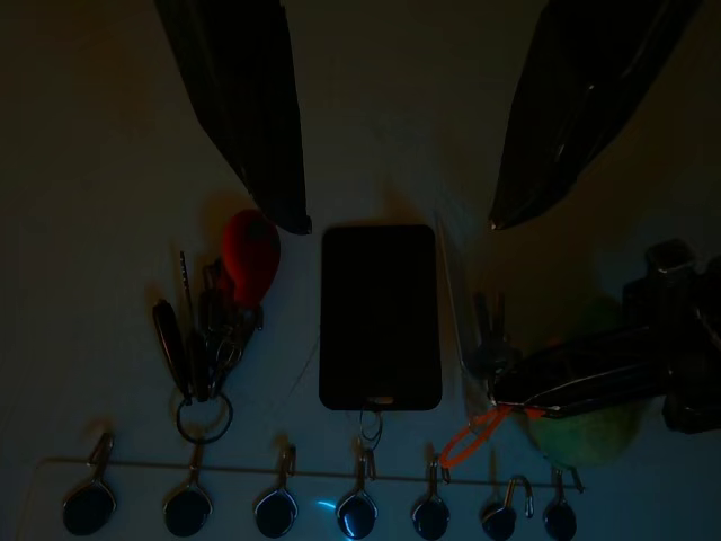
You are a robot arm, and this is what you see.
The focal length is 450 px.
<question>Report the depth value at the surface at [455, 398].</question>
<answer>10.8 inches</answer>
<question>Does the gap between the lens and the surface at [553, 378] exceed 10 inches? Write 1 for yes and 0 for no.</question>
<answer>0</answer>
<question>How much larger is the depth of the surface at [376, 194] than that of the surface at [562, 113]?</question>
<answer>8.8 inches</answer>
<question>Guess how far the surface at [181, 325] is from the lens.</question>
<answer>9.8 inches</answer>
